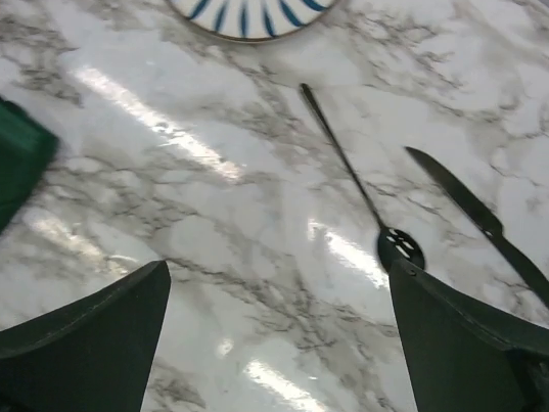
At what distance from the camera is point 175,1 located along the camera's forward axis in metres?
0.381

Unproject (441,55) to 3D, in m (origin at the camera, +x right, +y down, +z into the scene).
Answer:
(0.160, -0.144, 0.380)

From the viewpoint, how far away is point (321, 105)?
0.383 m

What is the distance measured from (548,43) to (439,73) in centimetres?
11.1

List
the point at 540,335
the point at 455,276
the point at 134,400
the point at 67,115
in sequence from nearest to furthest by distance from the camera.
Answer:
the point at 540,335 → the point at 134,400 → the point at 455,276 → the point at 67,115

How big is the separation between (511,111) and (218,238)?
1.004 feet

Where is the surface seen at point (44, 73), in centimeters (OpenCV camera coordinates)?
(-22.1, -12.7, 39.7)

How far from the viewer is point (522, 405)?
0.199 feet

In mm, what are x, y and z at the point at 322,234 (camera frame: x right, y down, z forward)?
(46, 27, 378)

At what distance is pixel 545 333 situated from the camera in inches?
3.03

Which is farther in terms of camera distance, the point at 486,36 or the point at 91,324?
the point at 486,36

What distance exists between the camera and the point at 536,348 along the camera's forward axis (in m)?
0.065

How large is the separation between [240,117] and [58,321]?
1.031ft

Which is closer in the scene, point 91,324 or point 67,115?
point 91,324

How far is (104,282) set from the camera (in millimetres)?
386

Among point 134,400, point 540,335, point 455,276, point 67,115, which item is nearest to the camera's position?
point 540,335

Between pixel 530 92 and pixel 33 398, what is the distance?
1.450ft

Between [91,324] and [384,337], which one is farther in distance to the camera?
[384,337]

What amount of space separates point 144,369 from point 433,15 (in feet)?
1.306

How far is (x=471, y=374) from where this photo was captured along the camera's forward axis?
0.259 ft

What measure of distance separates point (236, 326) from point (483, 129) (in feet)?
0.987

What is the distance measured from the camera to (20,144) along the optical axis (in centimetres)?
36.2

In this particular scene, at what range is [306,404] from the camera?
1.221 feet
